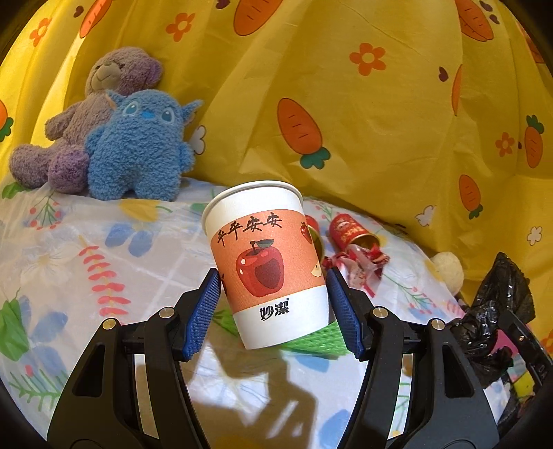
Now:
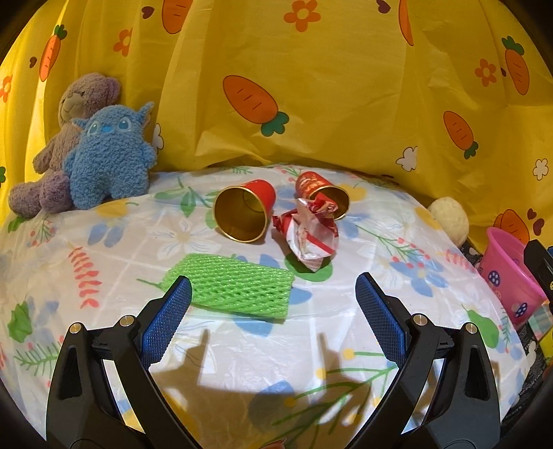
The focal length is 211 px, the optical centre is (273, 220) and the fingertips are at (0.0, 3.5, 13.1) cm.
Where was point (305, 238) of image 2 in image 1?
[359, 284]
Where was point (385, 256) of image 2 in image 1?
[404, 302]
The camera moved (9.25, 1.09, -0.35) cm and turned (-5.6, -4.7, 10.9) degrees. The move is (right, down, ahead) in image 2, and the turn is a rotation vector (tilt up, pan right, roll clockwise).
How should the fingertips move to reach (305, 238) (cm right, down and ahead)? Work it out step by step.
In image 1: (359, 284)
Lens distortion: too large to triangulate
Estimated depth ≈ 21.7 cm
Right of the camera = (x - centre x) · depth / focal length = (305 - 273) · 21.7 / 211 = 3.3 cm
Down from the camera = (y - centre y) · depth / focal length = (238 - 220) · 21.7 / 211 = 1.9 cm
From the fingertips = (right, down, depth) - fingertips = (3.3, 1.9, 21.7) - (0.0, 3.5, 13.1) = (3.3, -1.6, 8.6) cm
Between the fingers? no
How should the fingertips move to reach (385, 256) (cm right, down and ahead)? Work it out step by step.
In image 1: (404, 302)
Lens distortion: too large to triangulate
Estimated depth ≈ 26.7 cm
Right of the camera ≈ 16.0 cm
Down from the camera ≈ 5.2 cm
From the fingertips = (right, down, depth) - fingertips = (16.0, 5.2, 26.7) - (0.0, 3.5, 13.1) = (16.0, 1.7, 13.6) cm
Between the fingers? no
